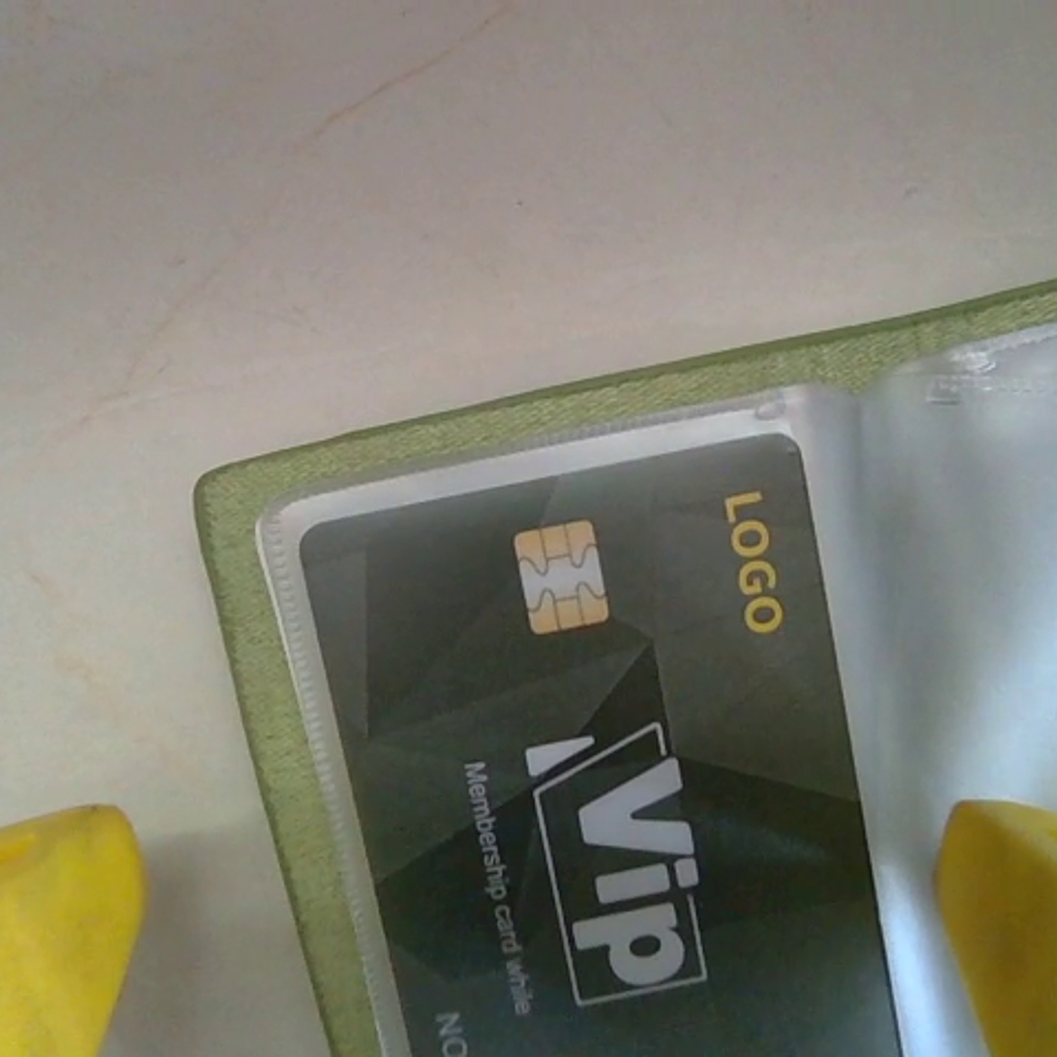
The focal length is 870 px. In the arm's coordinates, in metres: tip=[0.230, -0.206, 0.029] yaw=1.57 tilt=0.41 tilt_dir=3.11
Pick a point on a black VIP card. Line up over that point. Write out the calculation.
Black VIP card: at (586, 749)
Going straight down, the gripper lands at: (535, 843)
Error right in the image ≈ 0.006 m
Error up in the image ≈ 0.010 m
Image right, in the arm's axes = (cos(yaw), sin(yaw)) = (cos(1.57), sin(1.57)) = (0.001, 1.000)
Image up, in the arm's axes = (-sin(yaw), cos(yaw)) = (-1.000, 0.001)
Move = error right · image right + error up · image up = 0.006 · (0.001, 1.000) + 0.010 · (-1.000, 0.001) = (-0.010, 0.006) m
New position = tip + move = (0.230, -0.206) + (-0.010, 0.006) = (0.220, -0.200) m
Length of the move = √((-0.010)² + 0.006²) = 0.012 m
Already lined up (within 0.02 m)? 0.012 < 0.02, so yes
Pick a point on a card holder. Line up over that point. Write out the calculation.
Card holder: at (245, 661)
Going straight down, the gripper lands at: (535, 843)
Error right in the image ≈ -0.034 m
Error up in the image ≈ 0.019 m
Image right, in the arm's axes = (cos(yaw), sin(yaw)) = (cos(1.57), sin(1.57)) = (0.001, 1.000)
Image up, in the arm's axes = (-sin(yaw), cos(yaw)) = (-1.000, 0.001)
Move = error right · image right + error up · image up = -0.034 · (0.001, 1.000) + 0.019 · (-1.000, 0.001) = (-0.019, -0.034) m
New position = tip + move = (0.230, -0.206) + (-0.019, -0.034) = (0.211, -0.240) m
Length of the move = √((-0.019)² + (-0.034)²) = 0.039 m
Already lined up (within 0.02 m)? 0.039 ≥ 0.02, so no
